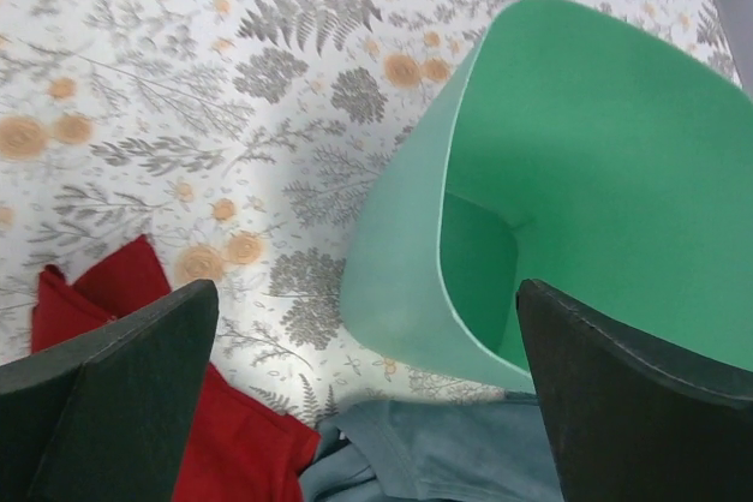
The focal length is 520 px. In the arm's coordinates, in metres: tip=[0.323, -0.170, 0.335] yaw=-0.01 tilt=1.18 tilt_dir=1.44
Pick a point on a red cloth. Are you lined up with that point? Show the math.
Red cloth: at (250, 448)
Where the gripper would land if lowered straight down: (263, 342)
Error right in the picture ~ -0.006 m
Error up in the picture ~ -0.081 m
Picture right, in the arm's axes = (cos(yaw), sin(yaw)) = (cos(-0.01), sin(-0.01)) = (1.000, -0.010)
Picture up, in the arm's axes = (-sin(yaw), cos(yaw)) = (0.010, 1.000)
Move = error right * picture right + error up * picture up = -0.006 * (1.000, -0.010) + (-0.081) * (0.010, 1.000) = (-0.007, -0.081) m
Target = tip + move = (0.323, -0.170) + (-0.007, -0.081) = (0.316, -0.251) m
Distance to move = sqrt((-0.007)**2 + (-0.081)**2) = 0.081 m
Lined up (within 0.02 m)? 0.081 >= 0.02, so no
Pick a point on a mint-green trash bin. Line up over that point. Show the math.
Mint-green trash bin: at (583, 174)
Where the gripper would land if lowered straight down: (263, 342)
Error right in the picture ~ 0.214 m
Error up in the picture ~ 0.120 m
Picture right, in the arm's axes = (cos(yaw), sin(yaw)) = (cos(-0.01), sin(-0.01)) = (1.000, -0.010)
Picture up, in the arm's axes = (-sin(yaw), cos(yaw)) = (0.010, 1.000)
Move = error right * picture right + error up * picture up = 0.214 * (1.000, -0.010) + 0.120 * (0.010, 1.000) = (0.215, 0.118) m
Target = tip + move = (0.323, -0.170) + (0.215, 0.118) = (0.538, -0.052) m
Distance to move = sqrt(0.215**2 + 0.118**2) = 0.245 m
Lined up before moving (within 0.02 m)? 0.245 >= 0.02, so no
